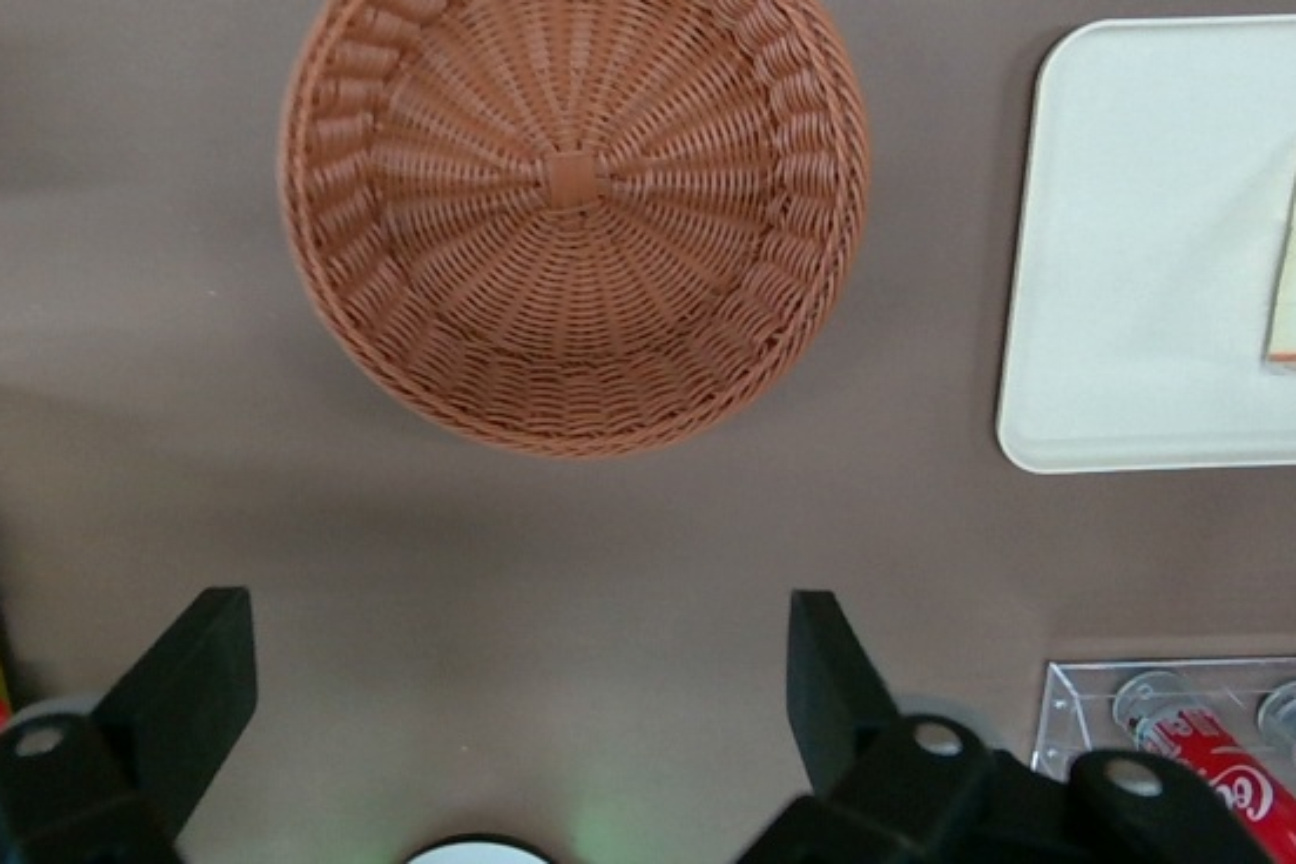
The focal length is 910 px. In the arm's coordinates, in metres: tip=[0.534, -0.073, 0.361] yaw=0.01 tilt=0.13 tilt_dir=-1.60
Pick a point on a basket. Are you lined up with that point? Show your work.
Basket: pixel (576, 170)
Going straight down, the gripper lands at: (571, 220)
Error right in the image ≈ 0.003 m
Error up in the image ≈ 0.028 m
Image right, in the arm's axes = (cos(yaw), sin(yaw)) = (cos(0.01), sin(0.01)) = (1.000, 0.010)
Image up, in the arm's axes = (-sin(yaw), cos(yaw)) = (-0.010, 1.000)
Move = error right * image right + error up * image up = 0.003 * (1.000, 0.010) + 0.028 * (-0.010, 1.000) = (0.003, 0.028) m
Target = tip + move = (0.534, -0.073) + (0.003, 0.028) = (0.537, -0.045) m
Length of the move = sqrt(0.003^2 + 0.028^2) = 0.028 m
Lined up (within 0.02 m)? 0.028 >= 0.02, so no
